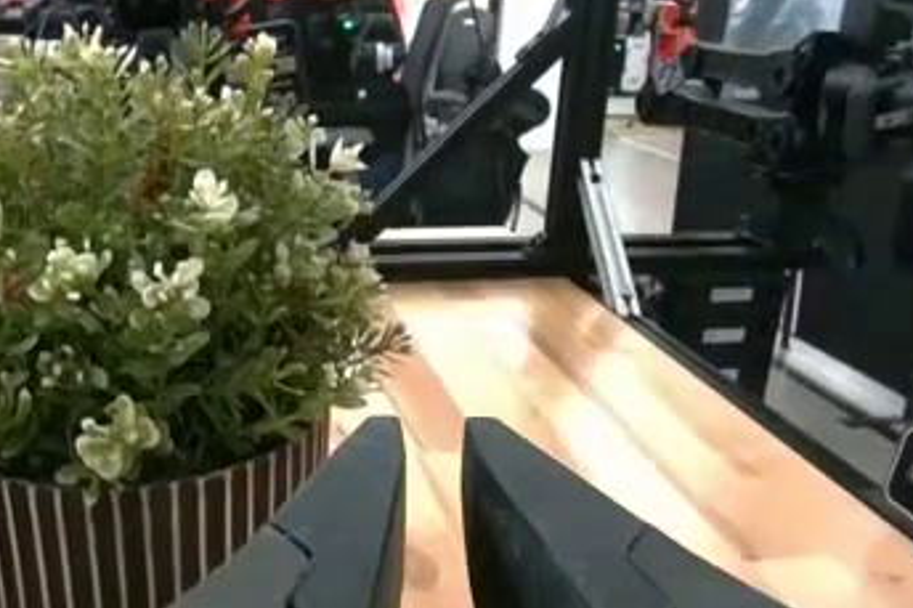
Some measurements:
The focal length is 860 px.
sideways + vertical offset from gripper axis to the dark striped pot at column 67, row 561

Left: 9.4 cm, down: 9.4 cm

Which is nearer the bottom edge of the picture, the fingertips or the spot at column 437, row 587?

The spot at column 437, row 587

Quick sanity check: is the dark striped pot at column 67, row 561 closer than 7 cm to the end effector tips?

Nope

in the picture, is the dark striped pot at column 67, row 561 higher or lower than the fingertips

Lower

